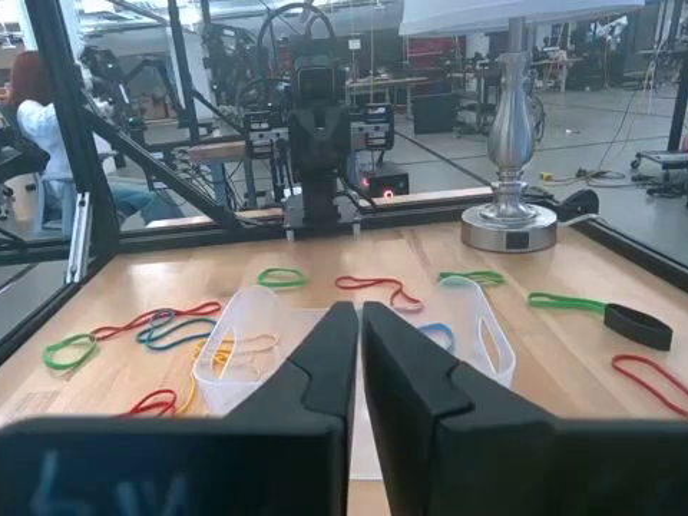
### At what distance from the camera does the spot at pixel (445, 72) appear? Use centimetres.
416.8 cm

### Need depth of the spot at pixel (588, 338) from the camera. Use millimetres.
433 mm

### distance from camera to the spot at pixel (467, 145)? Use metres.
4.226 m

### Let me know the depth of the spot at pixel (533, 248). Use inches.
24.8 in

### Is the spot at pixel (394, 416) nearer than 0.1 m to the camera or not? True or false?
True

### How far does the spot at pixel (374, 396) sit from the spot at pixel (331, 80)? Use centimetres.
52.5 cm

